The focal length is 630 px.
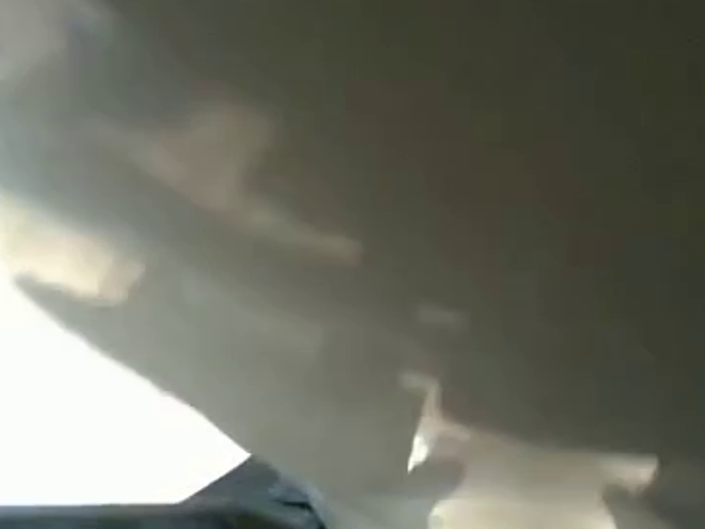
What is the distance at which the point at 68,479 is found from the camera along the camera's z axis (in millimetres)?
332

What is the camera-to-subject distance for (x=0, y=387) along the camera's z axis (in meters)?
0.383

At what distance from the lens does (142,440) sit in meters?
0.350

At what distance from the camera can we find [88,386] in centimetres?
38.4
